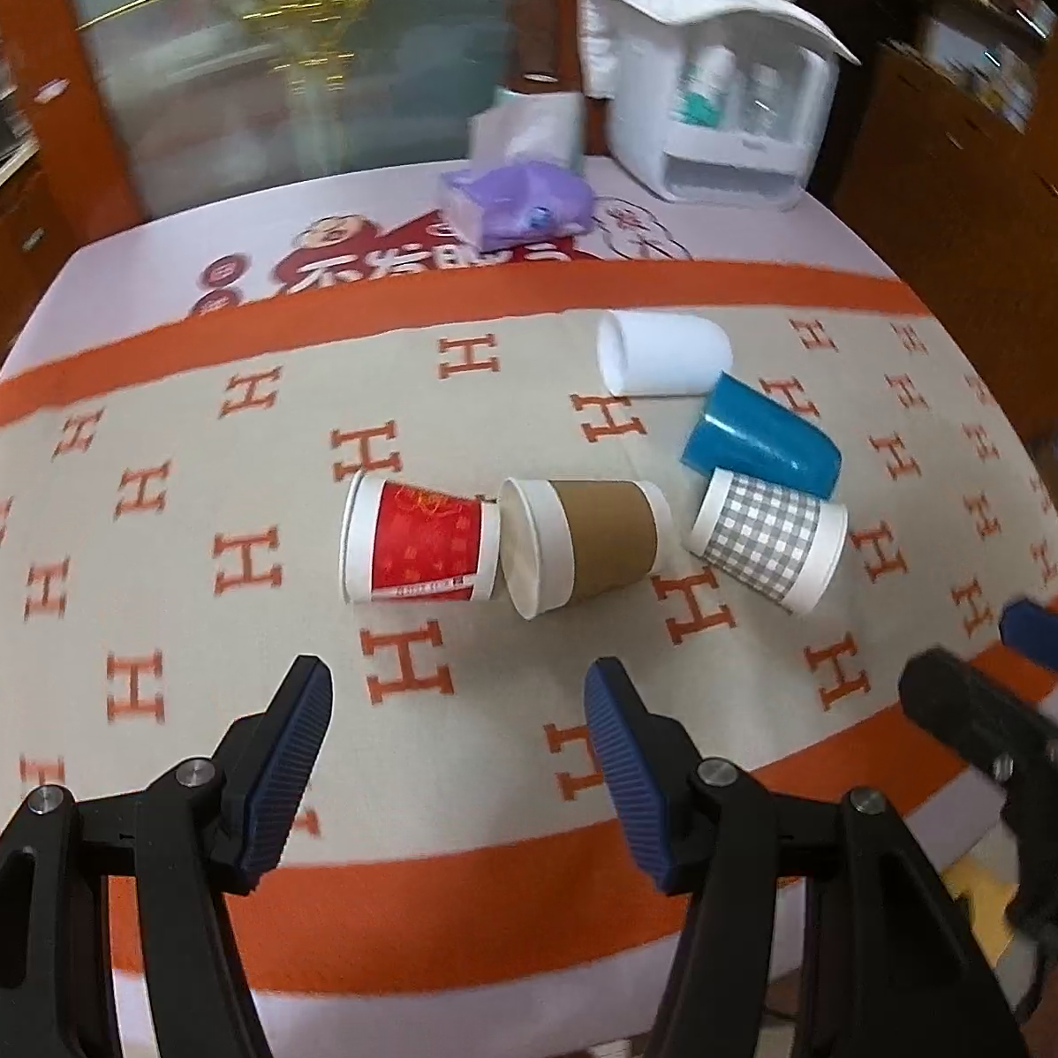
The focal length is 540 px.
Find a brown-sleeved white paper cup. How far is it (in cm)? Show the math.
Position in the image: (585, 545)
Edge pixels: (584, 480), (588, 598)
Size in the image = √((588 − 584)² + (598 − 480)²) = 118 px
Real size ≈ 6.3 cm
Distance = focal length × real size / size in the image = 540 × 6.3 / 118 = 28.8 cm
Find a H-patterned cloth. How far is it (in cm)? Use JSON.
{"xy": [148, 496], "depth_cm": 36.0}
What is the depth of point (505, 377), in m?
0.41
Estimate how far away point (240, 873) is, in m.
0.06
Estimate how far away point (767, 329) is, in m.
0.45
